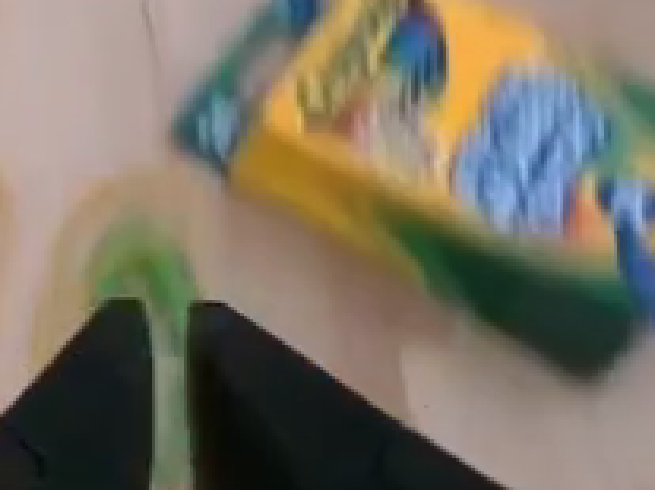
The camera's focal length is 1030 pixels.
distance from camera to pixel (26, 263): 23.1 centimeters
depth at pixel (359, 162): 24.0 centimeters
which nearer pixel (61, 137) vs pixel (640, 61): pixel (61, 137)
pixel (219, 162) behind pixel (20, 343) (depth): 3.7 centimeters
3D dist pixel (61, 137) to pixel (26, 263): 3.7 centimeters
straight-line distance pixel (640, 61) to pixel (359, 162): 11.5 centimeters
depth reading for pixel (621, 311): 24.0 centimeters
